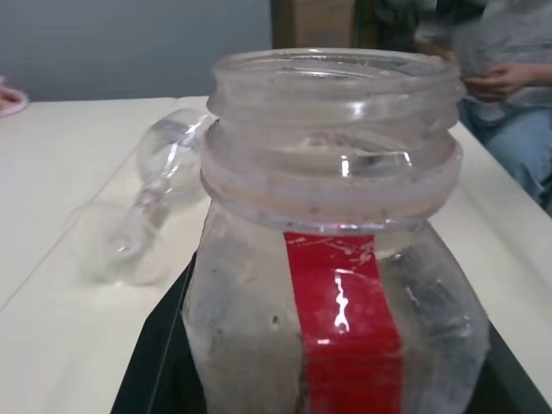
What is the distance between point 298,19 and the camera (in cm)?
86.1

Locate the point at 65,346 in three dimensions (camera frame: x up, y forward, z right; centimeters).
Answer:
(-8.3, 21.1, -12.4)

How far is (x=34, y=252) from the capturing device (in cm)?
28.3

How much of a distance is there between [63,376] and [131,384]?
179 mm

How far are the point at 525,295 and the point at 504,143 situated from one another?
3.092 feet

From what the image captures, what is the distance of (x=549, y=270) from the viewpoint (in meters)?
0.245

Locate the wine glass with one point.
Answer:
(146, 207)

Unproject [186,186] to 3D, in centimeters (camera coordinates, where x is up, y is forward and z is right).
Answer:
(1.9, 34.3, -8.4)

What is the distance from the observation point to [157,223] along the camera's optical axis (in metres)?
0.301

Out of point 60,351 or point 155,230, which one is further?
point 155,230

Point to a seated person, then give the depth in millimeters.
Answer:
(512,68), 876 millimeters

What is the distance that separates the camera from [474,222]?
28.9 centimetres

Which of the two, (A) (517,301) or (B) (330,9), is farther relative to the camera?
(B) (330,9)

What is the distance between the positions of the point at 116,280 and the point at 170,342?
0.703 feet

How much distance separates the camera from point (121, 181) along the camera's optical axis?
14.36 inches

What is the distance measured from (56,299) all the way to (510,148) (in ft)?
3.677

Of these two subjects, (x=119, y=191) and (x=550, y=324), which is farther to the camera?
(x=119, y=191)

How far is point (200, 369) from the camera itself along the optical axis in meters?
0.062

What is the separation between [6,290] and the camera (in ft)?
0.825

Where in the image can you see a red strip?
(345, 328)
